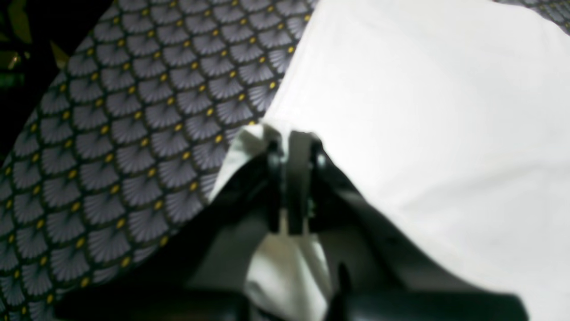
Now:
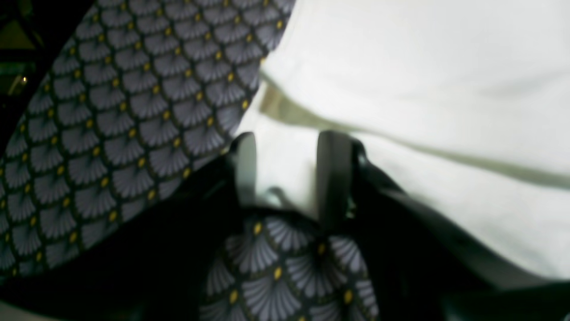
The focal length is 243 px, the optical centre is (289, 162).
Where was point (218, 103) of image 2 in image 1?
[203, 167]
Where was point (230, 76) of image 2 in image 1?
[218, 138]
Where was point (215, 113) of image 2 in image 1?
[199, 178]
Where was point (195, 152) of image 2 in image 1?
[176, 216]
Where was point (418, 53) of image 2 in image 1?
[397, 136]
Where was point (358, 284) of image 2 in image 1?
out of view
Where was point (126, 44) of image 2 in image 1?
[117, 89]
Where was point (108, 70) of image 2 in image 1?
[96, 116]
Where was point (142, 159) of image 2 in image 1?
[123, 218]
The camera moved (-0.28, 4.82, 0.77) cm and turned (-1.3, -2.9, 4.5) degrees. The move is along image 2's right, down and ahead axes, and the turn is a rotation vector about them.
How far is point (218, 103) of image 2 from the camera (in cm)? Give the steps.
In image 1: (203, 167)
Lens distortion: small
Without the rotation = (203, 167) rotated by (1.3, 2.9, -4.5) degrees = (217, 168)
Disparity in y = 168 − 103 = 65 px
Pixels from centre = 168 − 162 = 6 px
Depth = (focal length × move down − pixels from centre × move ahead) / disparity = (243 × 4.82 − 6 × 0.77) / 65 = (1171.26 − 4.62) / 65 = 1166.64 / 65 = 17.9 cm
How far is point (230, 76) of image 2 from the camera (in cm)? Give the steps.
In image 1: (218, 138)
Lens distortion: small
Without the rotation = (218, 138) rotated by (1.3, 2.9, -4.5) degrees = (229, 138)
Disparity in y = 138 − 76 = 62 px
Pixels from centre = 138 − 162 = -24 px
Depth = (focal length × move down − pixels from centre × move ahead) / disparity = (243 × 4.82 − (-24) × 0.77) / 62 = (1171.26 − (-18.48)) / 62 = 1189.74 / 62 = 19.2 cm
